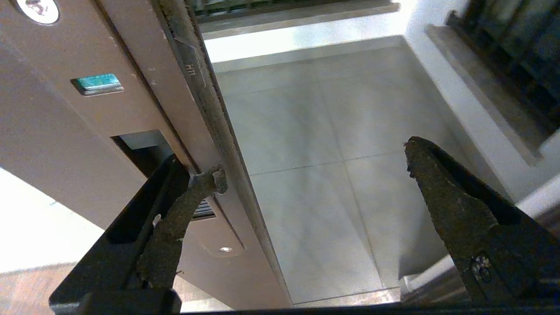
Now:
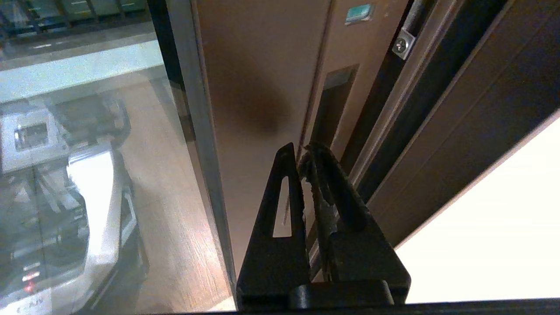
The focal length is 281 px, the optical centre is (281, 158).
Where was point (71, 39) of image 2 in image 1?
[245, 15]
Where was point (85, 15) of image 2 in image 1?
out of view
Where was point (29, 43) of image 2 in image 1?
[215, 19]
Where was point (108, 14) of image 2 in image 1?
out of view
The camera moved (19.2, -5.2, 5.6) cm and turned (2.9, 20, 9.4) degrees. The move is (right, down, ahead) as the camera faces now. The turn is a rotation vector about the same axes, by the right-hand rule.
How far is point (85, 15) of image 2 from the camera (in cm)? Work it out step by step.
Same point in image 1: out of view, so can't triangulate
Estimated depth ≈ 145.8 cm
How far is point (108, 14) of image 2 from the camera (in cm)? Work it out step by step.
Same point in image 1: out of view, so can't triangulate
Estimated depth ≈ 151.6 cm
